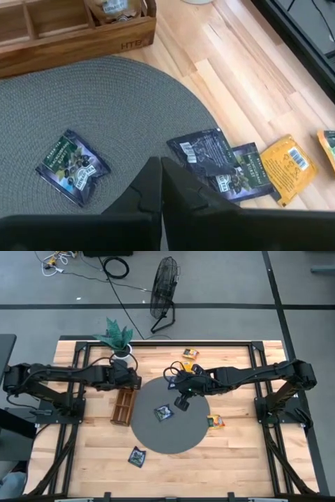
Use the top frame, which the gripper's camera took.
[INFO] the dark blue sachet at (72, 167) physical width (inches): 2.7
[INFO] the dark blue sachet at (72, 167) depth (from camera) (inches): 10.4
